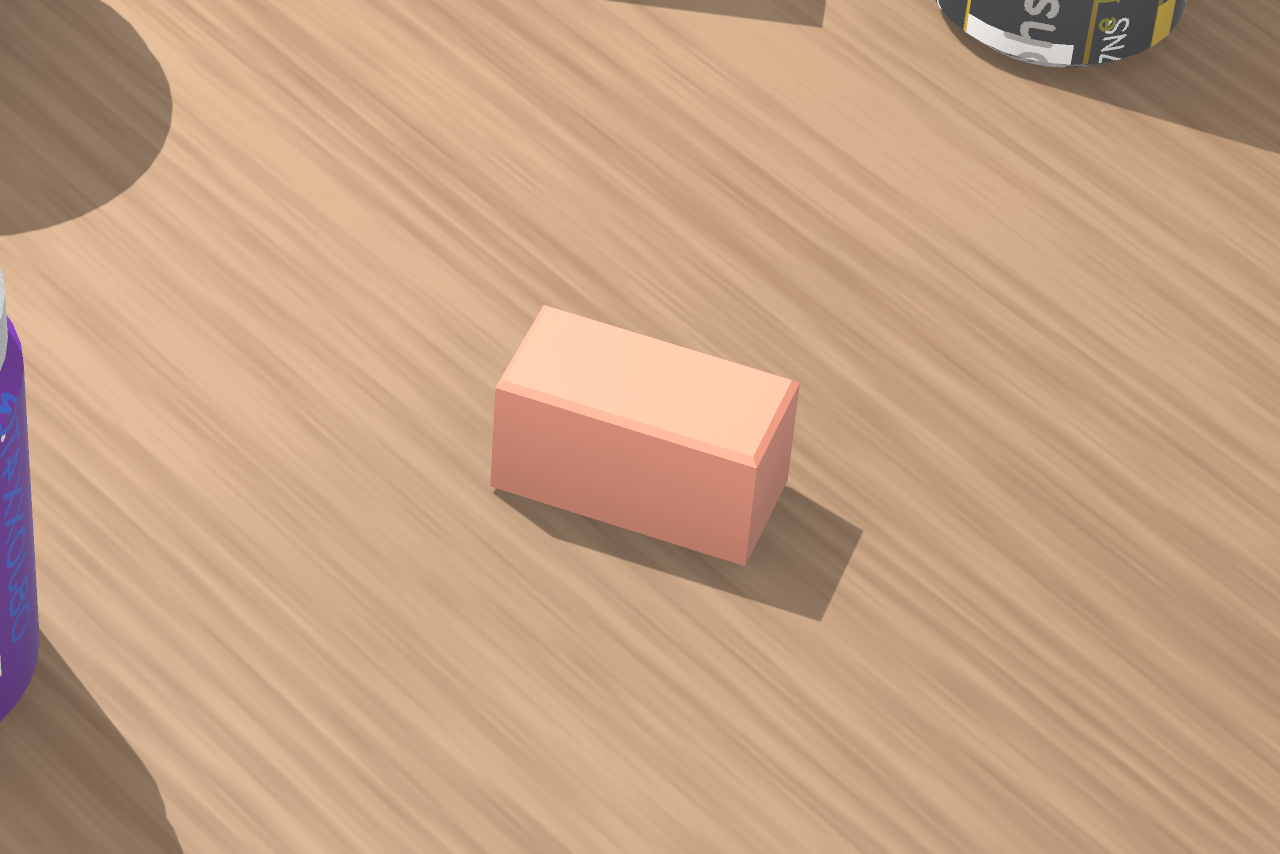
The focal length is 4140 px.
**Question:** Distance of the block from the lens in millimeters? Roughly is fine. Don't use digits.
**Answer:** eight hundred twenty-eight millimetres

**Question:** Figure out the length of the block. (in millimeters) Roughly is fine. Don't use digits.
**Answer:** sixty-five millimetres

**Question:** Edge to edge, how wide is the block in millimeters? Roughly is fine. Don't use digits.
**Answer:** thirty-nine millimetres

